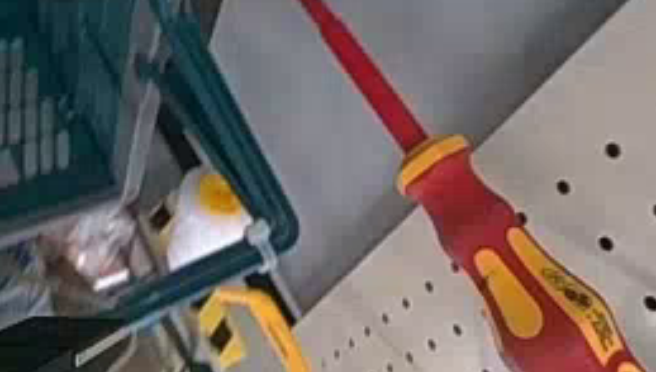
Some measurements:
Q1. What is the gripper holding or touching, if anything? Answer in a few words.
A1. Nothing that can be clearly seen

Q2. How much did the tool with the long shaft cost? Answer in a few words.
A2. Can't tell from the photo

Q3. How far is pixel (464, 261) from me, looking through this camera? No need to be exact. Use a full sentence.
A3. Pixel (464, 261) lies at roughly 6 inches from the camera.

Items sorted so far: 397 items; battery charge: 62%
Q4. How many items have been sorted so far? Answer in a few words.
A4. 397 items

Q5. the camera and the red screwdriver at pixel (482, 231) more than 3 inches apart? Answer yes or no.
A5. Yes.

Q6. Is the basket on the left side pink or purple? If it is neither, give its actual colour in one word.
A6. Teal

